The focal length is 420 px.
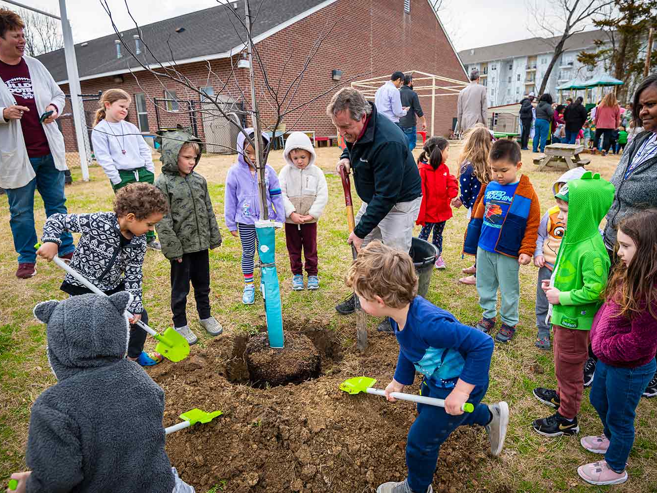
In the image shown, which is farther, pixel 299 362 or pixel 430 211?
pixel 430 211

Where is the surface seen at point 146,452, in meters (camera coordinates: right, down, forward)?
(-0.70, 0.79, 1.59)

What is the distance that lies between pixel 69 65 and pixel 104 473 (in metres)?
12.2

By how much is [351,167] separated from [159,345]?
215 centimetres

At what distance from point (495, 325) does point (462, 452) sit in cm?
183

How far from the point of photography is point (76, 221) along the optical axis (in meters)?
2.68

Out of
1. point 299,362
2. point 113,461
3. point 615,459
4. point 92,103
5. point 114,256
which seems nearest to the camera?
point 113,461

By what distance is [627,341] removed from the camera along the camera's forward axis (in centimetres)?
210

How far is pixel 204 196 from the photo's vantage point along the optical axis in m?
3.66

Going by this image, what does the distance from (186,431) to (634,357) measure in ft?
8.23

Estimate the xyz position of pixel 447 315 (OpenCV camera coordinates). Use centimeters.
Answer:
(57, 33, 203)

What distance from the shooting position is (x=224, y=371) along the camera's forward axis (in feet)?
10.9

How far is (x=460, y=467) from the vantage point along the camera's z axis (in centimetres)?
238

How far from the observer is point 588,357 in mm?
3006

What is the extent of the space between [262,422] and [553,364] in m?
2.36

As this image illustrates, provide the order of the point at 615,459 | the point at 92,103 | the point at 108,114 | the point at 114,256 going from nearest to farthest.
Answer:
the point at 615,459, the point at 114,256, the point at 108,114, the point at 92,103

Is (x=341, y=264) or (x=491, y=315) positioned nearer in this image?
(x=491, y=315)

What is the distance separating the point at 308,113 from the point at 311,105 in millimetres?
379

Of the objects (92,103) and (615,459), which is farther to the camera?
(92,103)

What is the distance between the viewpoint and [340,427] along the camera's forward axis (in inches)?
103

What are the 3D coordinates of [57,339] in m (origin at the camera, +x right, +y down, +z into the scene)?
(-0.95, 0.32, 1.43)

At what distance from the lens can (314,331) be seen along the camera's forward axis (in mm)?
3926

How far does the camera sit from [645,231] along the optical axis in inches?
80.9
